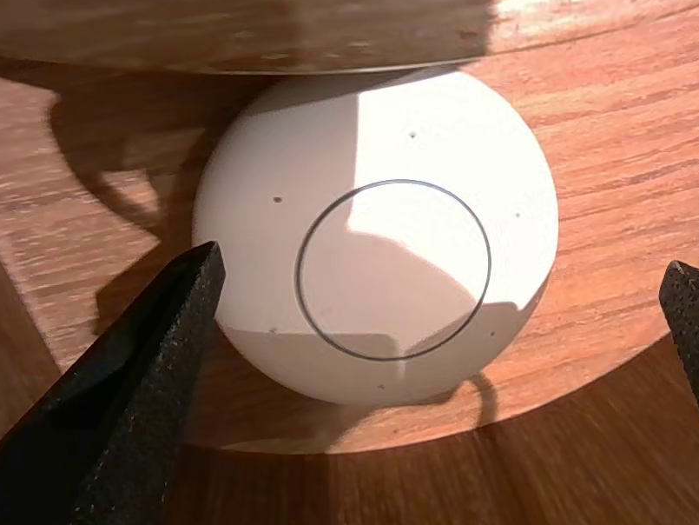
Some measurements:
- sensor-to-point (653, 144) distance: 7 in
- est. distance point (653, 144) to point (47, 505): 7 in
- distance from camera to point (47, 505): 3 in
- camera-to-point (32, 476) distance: 3 in
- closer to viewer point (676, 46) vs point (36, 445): point (36, 445)
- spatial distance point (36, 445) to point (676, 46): 7 in
